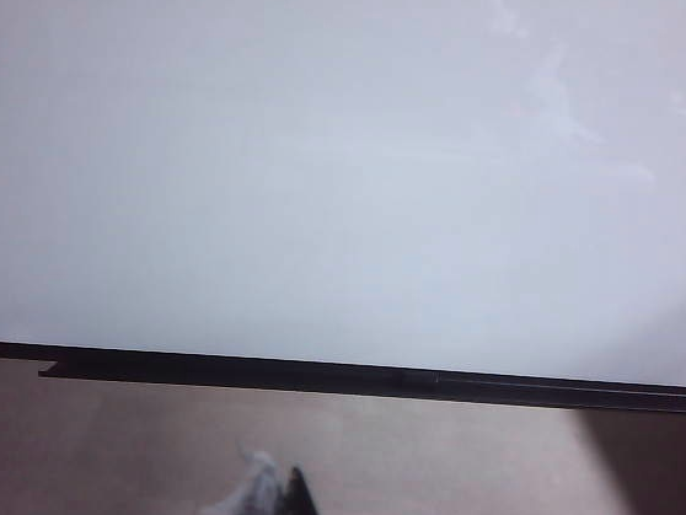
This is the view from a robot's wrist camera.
[request] Which is the far one, the surface at (x=577, y=504) or the whiteboard near (x=323, y=154)?
[reply] the surface at (x=577, y=504)
[request] Quick sanity check: the surface at (x=374, y=332) more than 980 millimeters out from the camera? Yes or no?
[reply] no
[request] Give me the range from the camera to the surface at (x=386, y=510). Report lengths in mm.
[reply] 1230 millimeters
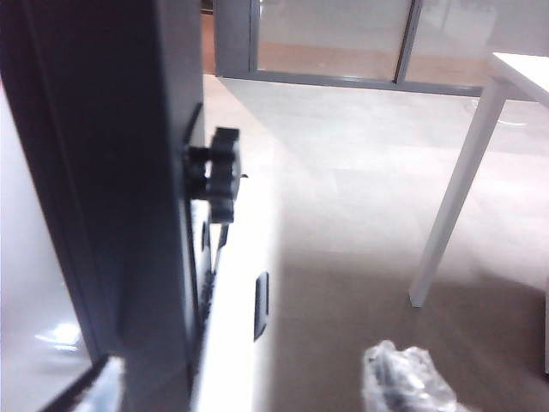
[request] Which is the far one, the dark frame post near (x=129, y=172) or the white table leg near (x=455, y=189)?
[reply] the white table leg
[request] Quick sanity check: the surface at (x=474, y=375) more than 2000 millimeters out from the camera? Yes or no?
[reply] no
[request] Give me the range from the camera to the surface at (x=271, y=243). Report lengths in mm.
[reply] 1423 millimeters
